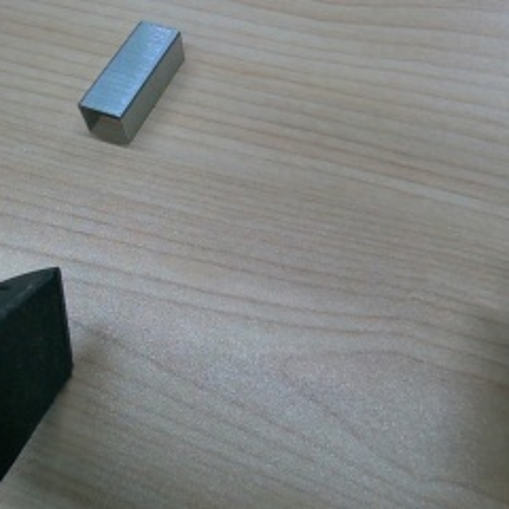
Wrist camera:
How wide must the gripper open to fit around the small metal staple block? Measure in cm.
1.5 centimetres
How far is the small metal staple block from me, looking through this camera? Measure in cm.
11.9 centimetres
